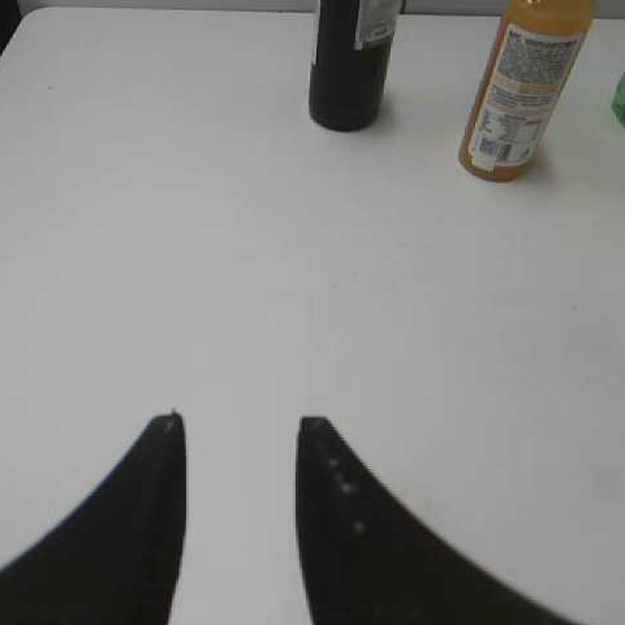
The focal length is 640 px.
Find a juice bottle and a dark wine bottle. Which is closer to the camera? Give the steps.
Juice bottle: at (525, 91), depth ≈ 41.9 cm
Dark wine bottle: at (354, 67), depth ≈ 47.7 cm
Compare the depths: 41.9 < 47.7
Closer: juice bottle
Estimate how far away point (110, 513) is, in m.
0.083
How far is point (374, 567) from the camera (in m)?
0.072
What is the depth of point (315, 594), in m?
0.099
